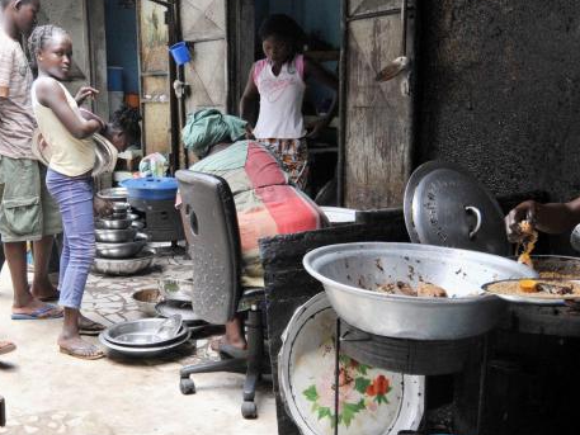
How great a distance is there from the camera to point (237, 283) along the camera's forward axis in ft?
11.3

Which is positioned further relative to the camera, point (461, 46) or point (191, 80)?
point (191, 80)

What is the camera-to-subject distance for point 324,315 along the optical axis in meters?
3.14

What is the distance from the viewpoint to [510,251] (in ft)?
10.7

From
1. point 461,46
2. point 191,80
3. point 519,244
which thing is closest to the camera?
point 519,244

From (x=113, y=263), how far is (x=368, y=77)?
283 centimetres

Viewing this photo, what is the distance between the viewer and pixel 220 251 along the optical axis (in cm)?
343

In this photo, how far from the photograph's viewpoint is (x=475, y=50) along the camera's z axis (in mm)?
4217

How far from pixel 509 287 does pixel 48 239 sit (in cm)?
355

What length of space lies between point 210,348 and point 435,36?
2445mm

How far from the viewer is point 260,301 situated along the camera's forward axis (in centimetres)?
359

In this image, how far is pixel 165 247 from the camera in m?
7.03

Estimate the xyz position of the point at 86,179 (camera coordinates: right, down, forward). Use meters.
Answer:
(-1.33, -0.24, 4.35)

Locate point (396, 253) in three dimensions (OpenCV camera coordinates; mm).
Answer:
(425, 153, 2810)

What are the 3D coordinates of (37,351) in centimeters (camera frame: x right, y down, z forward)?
(-165, 88, 426)

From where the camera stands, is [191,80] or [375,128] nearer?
[375,128]

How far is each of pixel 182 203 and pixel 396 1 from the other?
2.05 meters

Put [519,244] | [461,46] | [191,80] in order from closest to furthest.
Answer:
[519,244] < [461,46] < [191,80]

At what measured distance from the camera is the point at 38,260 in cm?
495

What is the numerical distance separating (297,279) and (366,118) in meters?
2.16

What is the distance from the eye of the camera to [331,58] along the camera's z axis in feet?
22.2

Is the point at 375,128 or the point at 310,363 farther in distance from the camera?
the point at 375,128

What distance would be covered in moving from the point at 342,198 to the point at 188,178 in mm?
2081
